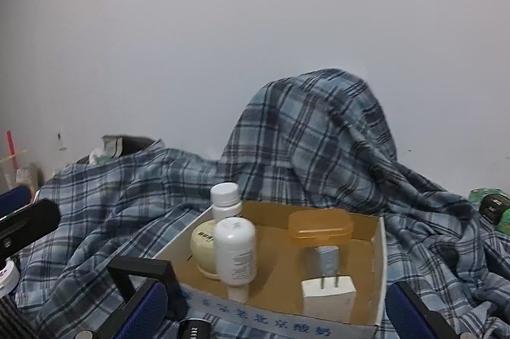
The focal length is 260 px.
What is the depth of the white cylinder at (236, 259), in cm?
23.4
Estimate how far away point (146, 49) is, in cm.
51.0
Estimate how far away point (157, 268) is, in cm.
21.4
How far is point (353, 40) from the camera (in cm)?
39.9
